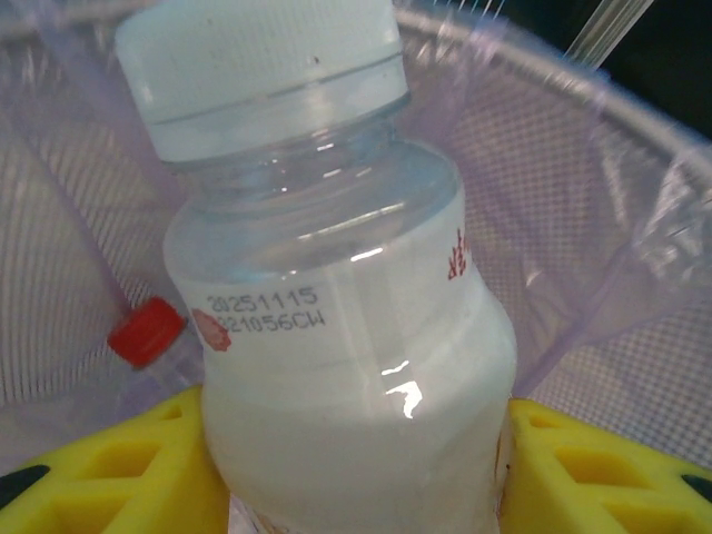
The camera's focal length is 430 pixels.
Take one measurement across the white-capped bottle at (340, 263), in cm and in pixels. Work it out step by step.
Actual span ≈ 4.3 cm
Endpoints: (185, 300), (465, 234)
Span in pixels = sqrt((465 - 185)^2 + (300 - 234)^2) = 288 px
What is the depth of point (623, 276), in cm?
15.6
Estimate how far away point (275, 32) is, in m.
0.051
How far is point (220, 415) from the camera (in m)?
0.067
